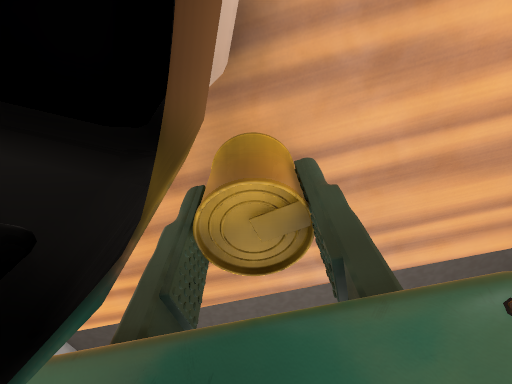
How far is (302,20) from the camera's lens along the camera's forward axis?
165 millimetres

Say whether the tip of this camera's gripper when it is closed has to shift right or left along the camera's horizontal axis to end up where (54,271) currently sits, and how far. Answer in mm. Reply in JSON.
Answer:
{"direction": "left", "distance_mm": 22}

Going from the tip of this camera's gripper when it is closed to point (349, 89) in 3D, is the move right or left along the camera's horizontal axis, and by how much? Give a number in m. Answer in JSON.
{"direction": "right", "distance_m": 0.073}

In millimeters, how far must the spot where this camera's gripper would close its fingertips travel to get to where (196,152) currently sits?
87

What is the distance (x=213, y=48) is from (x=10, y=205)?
3.8 centimetres

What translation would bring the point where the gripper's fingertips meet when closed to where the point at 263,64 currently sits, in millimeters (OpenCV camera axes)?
(7, -86, 32)

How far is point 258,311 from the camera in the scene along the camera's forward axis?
1.561 meters

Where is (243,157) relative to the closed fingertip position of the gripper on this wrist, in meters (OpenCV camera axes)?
(-0.004, -0.009, -0.033)

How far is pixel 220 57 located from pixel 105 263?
117 millimetres

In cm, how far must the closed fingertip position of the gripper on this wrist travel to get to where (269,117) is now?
7.6

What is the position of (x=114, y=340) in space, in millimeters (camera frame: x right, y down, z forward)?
(-38, 40, 66)

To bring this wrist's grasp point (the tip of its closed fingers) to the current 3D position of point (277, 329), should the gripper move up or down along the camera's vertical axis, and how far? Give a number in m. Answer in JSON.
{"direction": "down", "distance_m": 0.031}

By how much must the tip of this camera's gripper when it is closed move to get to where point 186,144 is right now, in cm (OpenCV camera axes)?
(-0.7, 0.1, -11.6)

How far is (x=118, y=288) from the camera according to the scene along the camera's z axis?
301mm

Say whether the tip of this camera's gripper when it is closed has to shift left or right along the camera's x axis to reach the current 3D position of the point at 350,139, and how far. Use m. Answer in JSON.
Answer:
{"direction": "right", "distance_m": 0.082}

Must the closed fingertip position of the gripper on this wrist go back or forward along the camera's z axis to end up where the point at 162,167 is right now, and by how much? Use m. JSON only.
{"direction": "back", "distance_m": 0.125}

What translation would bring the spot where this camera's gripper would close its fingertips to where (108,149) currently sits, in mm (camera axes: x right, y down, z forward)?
(-30, -3, -93)

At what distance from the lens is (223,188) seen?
0.092 metres

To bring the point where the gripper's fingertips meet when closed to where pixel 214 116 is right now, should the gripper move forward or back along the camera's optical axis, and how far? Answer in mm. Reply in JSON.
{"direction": "forward", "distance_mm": 51}

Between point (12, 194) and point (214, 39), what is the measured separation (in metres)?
0.039
